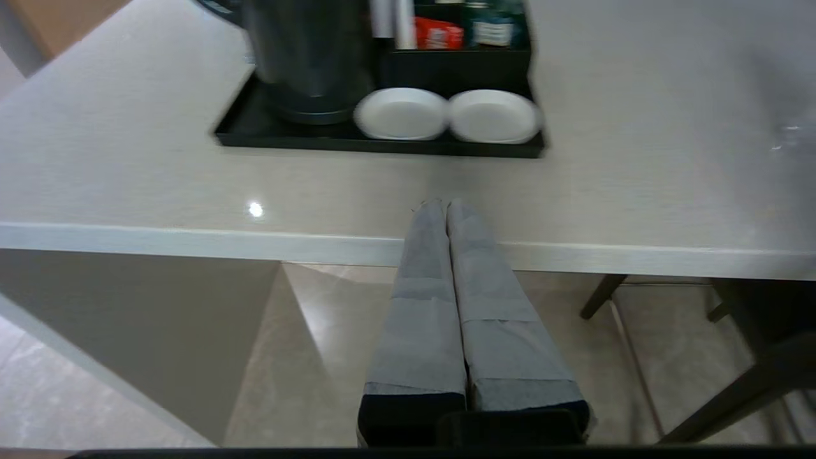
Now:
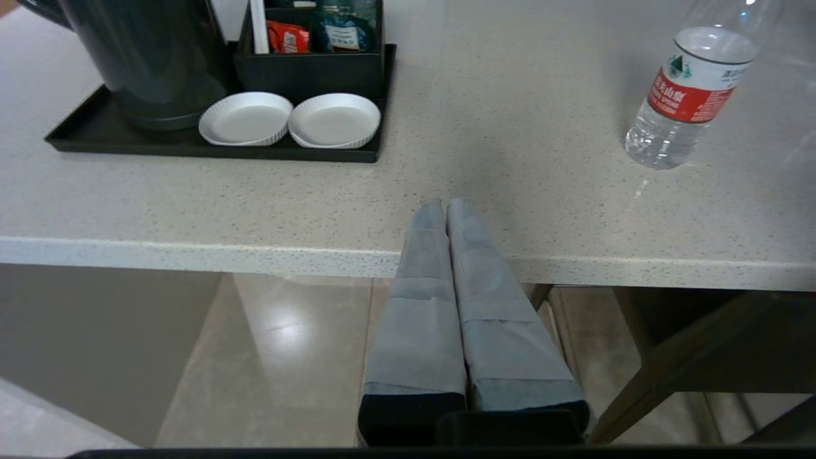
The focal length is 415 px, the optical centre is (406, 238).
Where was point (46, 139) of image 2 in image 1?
[210, 133]
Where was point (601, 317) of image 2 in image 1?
[659, 316]
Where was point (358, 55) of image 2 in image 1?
[508, 52]
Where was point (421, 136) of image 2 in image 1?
[573, 133]
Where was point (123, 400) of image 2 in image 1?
[201, 397]
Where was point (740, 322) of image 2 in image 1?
out of view
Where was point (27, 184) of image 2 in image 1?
[198, 178]
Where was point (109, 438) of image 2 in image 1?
[187, 434]
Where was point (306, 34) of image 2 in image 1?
[457, 30]
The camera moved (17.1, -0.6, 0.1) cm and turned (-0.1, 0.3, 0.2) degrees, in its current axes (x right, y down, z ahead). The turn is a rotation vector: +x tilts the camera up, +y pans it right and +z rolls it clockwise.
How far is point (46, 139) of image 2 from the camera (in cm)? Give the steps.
Match in image 1: (210, 133)
Lens distortion: small
Without the rotation = (210, 133) rotated by (0.1, -0.3, -0.2) degrees = (207, 133)
Parallax in x = 207 - 46 = 161 px
Pixels from centre = 207 - 406 = -199 px
Depth = (focal length * move right - pixels from centre * move ahead) / parallax = (415 * 17.1 - (-199) * 0.1) / 161 = (7096.5 - (-19.9)) / 161 = 7116.4 / 161 = 44.2 cm
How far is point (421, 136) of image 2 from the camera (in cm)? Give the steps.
Match in image 1: (573, 133)
Lens distortion: small
Without the rotation = (573, 133) rotated by (0.1, -0.3, -0.2) degrees = (570, 132)
Parallax in x = 570 - 421 = 149 px
Pixels from centre = 570 - 406 = 164 px
Depth = (focal length * move right - pixels from centre * move ahead) / parallax = (415 * 17.1 - 164 * 0.1) / 149 = (7096.5 - 16.4) / 149 = 7080.1 / 149 = 47.5 cm
